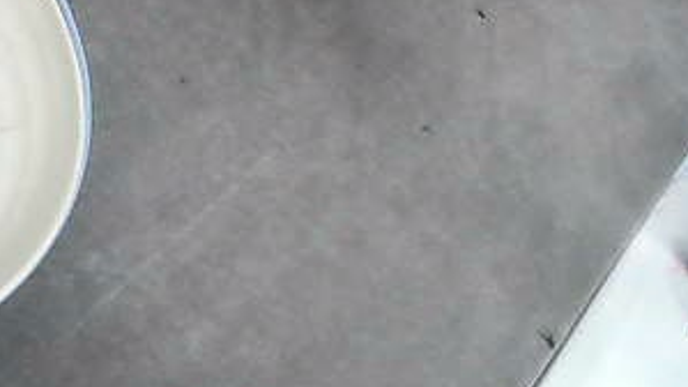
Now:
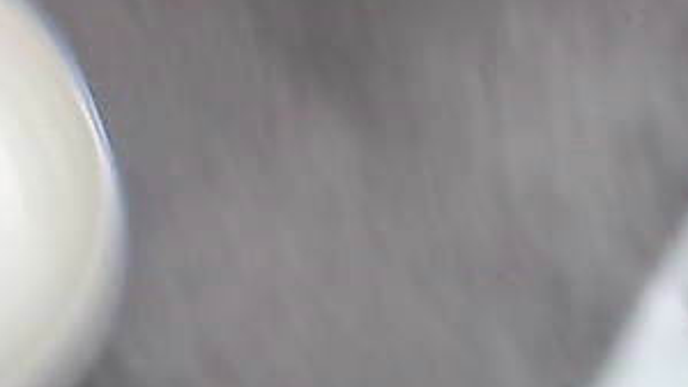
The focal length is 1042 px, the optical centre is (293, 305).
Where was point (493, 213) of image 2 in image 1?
[480, 150]
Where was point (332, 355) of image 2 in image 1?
[309, 284]
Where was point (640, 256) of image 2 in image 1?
[627, 202]
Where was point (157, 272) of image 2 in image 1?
[134, 191]
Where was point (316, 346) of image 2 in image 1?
[293, 274]
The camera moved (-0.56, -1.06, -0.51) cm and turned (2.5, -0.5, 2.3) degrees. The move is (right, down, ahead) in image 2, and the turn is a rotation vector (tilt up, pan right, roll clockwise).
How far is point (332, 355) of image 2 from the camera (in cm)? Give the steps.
In image 1: (309, 284)
Lens distortion: small
With the camera's turn undone = (309, 284) rotated by (-2.5, 0.5, -2.3) degrees = (318, 329)
Shift in y = 329 - 355 = -26 px
Pixels from centre = 329 - 305 = 24 px
Depth = (focal length · move down - pixels from centre · move ahead) / shift = (1042 · (-1.06) - 24 · (-0.51)) / (-26) = (-1104.52 - (-12.24)) / (-26) = -1092.28 / (-26) = 42.0 cm
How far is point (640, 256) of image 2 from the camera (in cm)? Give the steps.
In image 1: (627, 202)
Lens distortion: small
With the camera's turn undone = (627, 202) rotated by (-2.5, 0.5, -2.3) degrees = (632, 234)
Shift in y = 234 - 256 = -22 px
Pixels from centre = 234 - 305 = -71 px
Depth = (focal length · move down - pixels from centre · move ahead) / shift = (1042 · (-1.06) - (-71) · (-0.51)) / (-22) = (-1104.52 - 36.21) / (-22) = -1140.73 / (-22) = 51.9 cm
